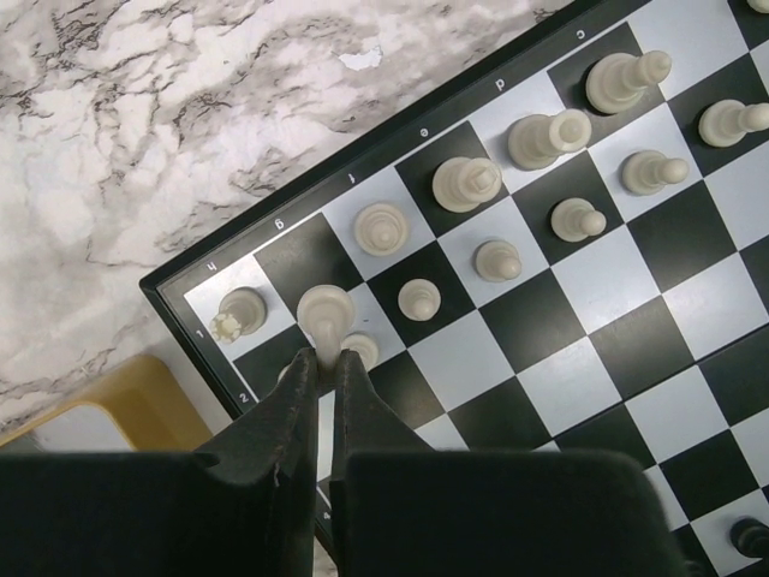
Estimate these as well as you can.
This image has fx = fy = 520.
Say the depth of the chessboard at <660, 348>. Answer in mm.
203 mm

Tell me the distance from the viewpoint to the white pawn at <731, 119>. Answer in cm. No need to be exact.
18 cm

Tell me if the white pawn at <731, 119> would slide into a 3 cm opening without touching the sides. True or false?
true

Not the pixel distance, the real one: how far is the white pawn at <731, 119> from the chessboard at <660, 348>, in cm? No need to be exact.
9 cm

